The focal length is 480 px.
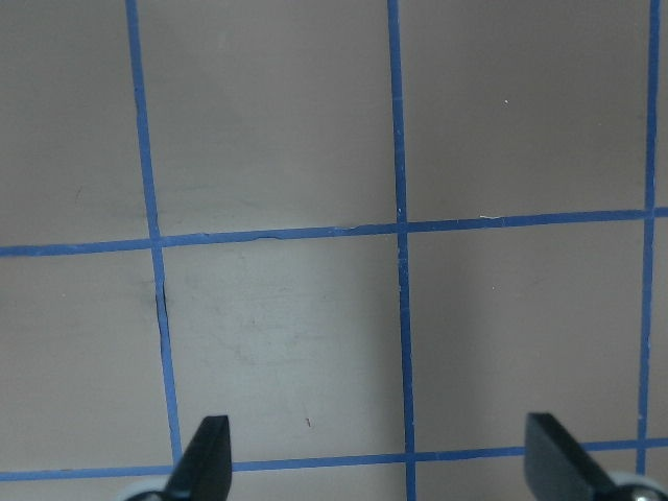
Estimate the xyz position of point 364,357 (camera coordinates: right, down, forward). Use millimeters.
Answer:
(26, 109, 486)

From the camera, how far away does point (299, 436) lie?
1.630ft

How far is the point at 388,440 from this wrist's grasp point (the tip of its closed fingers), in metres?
0.37

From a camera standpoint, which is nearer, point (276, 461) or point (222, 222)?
point (222, 222)

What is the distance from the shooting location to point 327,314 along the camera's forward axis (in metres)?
0.48

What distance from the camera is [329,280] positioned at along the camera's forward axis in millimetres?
476

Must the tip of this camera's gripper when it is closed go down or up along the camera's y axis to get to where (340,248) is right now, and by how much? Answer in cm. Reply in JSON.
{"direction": "up", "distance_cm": 5.9}

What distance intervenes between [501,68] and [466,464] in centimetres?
39.7

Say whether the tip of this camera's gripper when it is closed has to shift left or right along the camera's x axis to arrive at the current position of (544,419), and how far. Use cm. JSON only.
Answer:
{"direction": "right", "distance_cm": 4.7}

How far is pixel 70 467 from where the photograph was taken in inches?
19.71

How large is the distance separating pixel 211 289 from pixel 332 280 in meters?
0.12

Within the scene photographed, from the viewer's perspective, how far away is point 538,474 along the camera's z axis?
0.448 ft

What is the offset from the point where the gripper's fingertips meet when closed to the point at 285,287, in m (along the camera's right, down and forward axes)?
(-0.064, -0.021, 0.316)

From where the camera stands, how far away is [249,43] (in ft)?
1.47

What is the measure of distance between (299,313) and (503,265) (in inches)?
8.15

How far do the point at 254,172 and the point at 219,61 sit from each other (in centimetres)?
10.7

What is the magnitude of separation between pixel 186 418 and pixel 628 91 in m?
0.54

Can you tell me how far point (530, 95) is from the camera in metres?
0.45

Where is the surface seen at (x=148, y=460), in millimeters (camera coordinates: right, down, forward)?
(-197, 219, 500)

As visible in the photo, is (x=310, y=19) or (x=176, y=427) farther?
(x=176, y=427)

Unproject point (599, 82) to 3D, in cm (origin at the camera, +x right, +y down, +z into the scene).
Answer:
(24.5, -15.7, 45.2)

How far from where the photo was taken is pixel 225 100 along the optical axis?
45.4 centimetres

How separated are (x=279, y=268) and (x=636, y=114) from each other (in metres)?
0.37

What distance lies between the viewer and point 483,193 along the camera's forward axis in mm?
465
